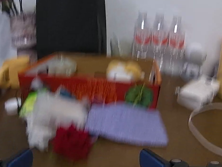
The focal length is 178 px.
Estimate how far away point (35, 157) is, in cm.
25.6
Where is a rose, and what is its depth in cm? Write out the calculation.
Pixel: (72, 143)
Edge pixels: (55, 135), (89, 151)
Span in pixels = sqrt((89 - 55)**2 + (151 - 135)**2) = 38 px
Physical span ~ 5.4 cm
Depth = focal length * physical span / span in pixels = 178 * 5.4 / 38 = 25.3 cm
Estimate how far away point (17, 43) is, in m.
0.653
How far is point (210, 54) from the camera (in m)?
0.535
